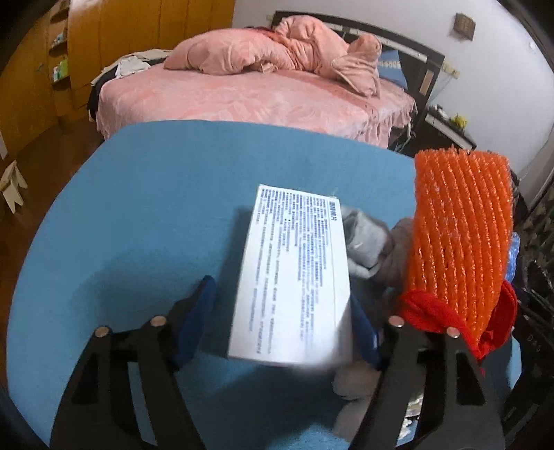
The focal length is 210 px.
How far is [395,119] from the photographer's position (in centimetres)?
95.6

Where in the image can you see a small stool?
(12, 183)

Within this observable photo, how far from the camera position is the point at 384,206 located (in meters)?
0.195

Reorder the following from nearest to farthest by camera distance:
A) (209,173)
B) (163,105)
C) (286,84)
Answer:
(209,173)
(163,105)
(286,84)

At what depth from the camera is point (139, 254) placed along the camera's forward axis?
0.410 ft

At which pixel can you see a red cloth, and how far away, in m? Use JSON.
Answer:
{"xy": [429, 311], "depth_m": 0.080}

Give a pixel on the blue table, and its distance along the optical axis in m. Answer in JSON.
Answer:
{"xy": [139, 207], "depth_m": 0.150}

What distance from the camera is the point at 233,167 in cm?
19.6

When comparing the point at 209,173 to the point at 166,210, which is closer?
the point at 166,210

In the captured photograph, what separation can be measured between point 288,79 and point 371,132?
37.8cm

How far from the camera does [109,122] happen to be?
2.032 ft

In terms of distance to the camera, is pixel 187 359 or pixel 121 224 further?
pixel 121 224

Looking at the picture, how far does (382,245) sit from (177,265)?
0.430ft

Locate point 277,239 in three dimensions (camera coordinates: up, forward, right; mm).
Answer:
(-7, 114, 0)

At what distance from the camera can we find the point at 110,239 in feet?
0.416

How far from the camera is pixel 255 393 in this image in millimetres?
87

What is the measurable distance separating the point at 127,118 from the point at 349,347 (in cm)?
69.7

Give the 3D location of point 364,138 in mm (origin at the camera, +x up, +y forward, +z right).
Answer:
(318, 675, 310)

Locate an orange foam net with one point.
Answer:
[461,239]

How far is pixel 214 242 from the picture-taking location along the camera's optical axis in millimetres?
142

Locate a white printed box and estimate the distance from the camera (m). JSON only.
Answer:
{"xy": [294, 273], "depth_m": 0.104}

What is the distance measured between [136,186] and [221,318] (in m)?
0.145
